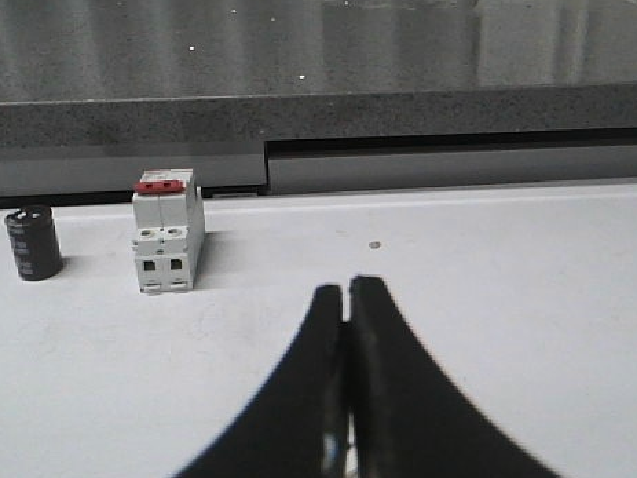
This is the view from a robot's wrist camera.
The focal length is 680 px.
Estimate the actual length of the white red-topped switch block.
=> 3.2 inches.
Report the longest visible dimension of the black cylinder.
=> 2.0 inches.
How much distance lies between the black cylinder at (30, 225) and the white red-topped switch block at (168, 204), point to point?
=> 3.8 inches.
